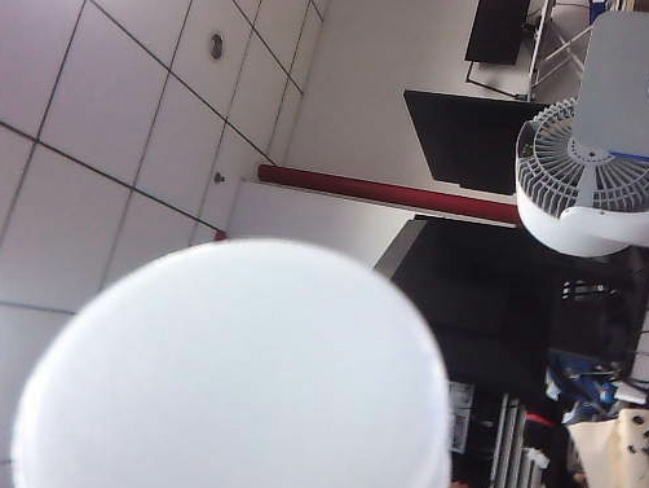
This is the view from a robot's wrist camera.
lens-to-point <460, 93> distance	381 centimetres
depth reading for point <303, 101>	418 centimetres
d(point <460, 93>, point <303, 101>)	111 centimetres
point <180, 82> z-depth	297 centimetres
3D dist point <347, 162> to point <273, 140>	52 centimetres
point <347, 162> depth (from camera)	395 centimetres
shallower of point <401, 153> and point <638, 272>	point <638, 272>
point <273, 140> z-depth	397 centimetres
